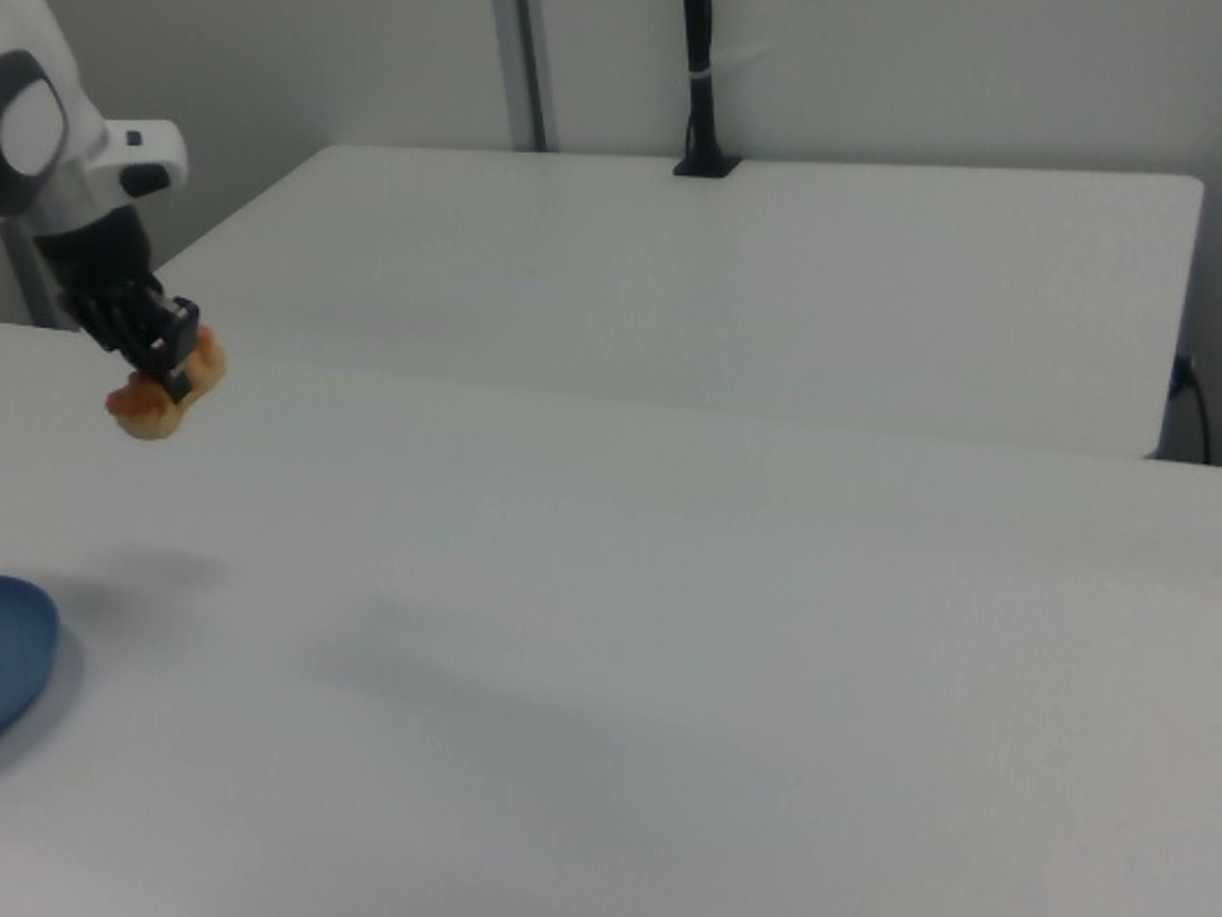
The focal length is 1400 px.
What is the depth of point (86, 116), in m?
0.953
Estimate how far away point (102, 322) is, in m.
1.071
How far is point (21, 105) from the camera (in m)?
0.857
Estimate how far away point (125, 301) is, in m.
1.042
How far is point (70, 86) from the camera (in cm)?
93.2
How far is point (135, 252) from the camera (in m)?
1.016
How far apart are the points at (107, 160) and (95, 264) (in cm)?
8.0
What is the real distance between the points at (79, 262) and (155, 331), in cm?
9.4
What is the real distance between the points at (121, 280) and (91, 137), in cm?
10.8
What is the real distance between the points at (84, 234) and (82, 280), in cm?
3.5
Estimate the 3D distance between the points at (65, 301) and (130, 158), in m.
0.172
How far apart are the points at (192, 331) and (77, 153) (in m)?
0.167
